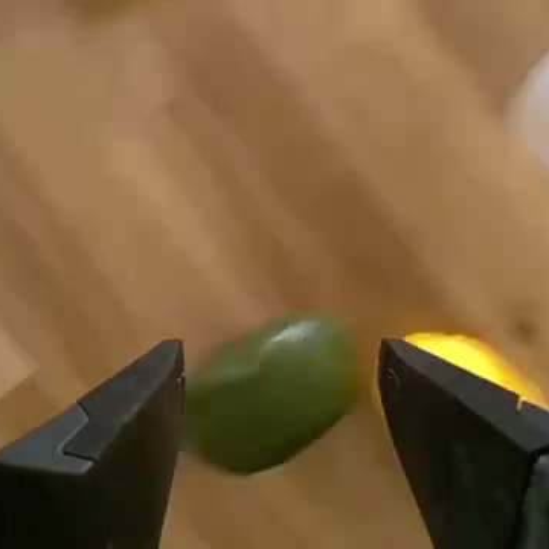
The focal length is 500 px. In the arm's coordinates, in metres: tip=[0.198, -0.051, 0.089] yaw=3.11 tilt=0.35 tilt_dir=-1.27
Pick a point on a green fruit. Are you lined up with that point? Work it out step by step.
Green fruit: pixel (273, 388)
Where the gripper would land: (296, 321)
Gap right in the image ≈ -0.007 m
Gap up in the image ≈ -0.020 m
Image right, in the arm's axes = (cos(yaw), sin(yaw)) = (cos(3.11), sin(3.11)) = (-1.000, 0.032)
Image up, in the arm's axes = (-sin(yaw), cos(yaw)) = (-0.032, -1.000)
Move = gap right * image right + gap up * image up = -0.007 * (-1.000, 0.032) + (-0.020) * (-0.032, -1.000) = (0.008, 0.020) m
Goal = tip + move = (0.198, -0.051) + (0.008, 0.020) = (0.206, -0.031) m
Length of the move = sqrt(0.008^2 + 0.020^2) = 0.022 m
Lined up (within 0.02 m)? 0.022 >= 0.02, so no
